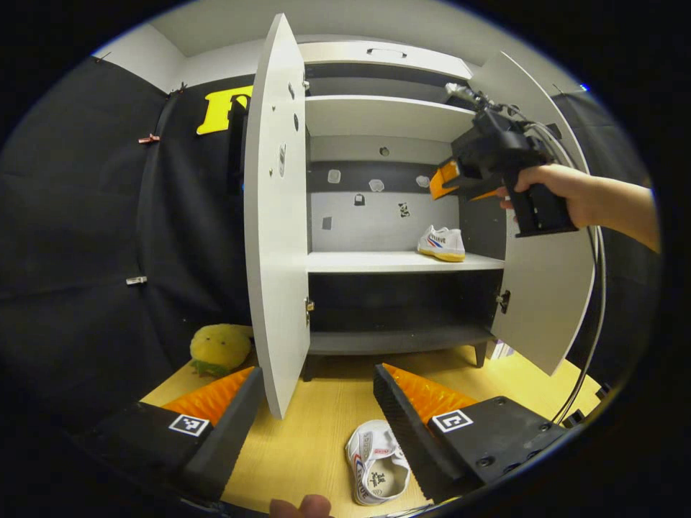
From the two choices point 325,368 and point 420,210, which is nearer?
point 325,368

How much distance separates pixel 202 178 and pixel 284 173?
758mm

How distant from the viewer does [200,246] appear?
2.605 ft

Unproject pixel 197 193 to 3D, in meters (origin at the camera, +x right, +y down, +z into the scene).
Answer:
(-0.600, -0.312, 0.772)

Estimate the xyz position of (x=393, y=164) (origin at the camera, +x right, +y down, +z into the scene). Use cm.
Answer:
(16.5, -34.9, 68.7)

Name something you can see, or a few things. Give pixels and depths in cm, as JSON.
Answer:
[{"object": "shoe cabinet", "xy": [388, 115], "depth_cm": 52.0}, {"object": "floor", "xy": [315, 432], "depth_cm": 31.9}, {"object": "cabinet shelf", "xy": [394, 262], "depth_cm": 48.2}]

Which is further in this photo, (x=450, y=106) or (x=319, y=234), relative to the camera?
(x=319, y=234)

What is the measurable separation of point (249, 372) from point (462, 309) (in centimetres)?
66.9

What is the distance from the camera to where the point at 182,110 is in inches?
27.21

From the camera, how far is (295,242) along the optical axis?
1.127ft

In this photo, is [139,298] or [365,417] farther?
[139,298]

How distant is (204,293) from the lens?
0.820 m

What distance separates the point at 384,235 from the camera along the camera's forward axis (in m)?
0.730

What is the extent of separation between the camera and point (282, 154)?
10.20 inches

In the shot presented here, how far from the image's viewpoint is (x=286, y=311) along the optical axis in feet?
0.938

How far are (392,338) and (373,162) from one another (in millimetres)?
588

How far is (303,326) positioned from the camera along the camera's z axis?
0.402 metres

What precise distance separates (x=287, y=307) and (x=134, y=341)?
87.3 cm
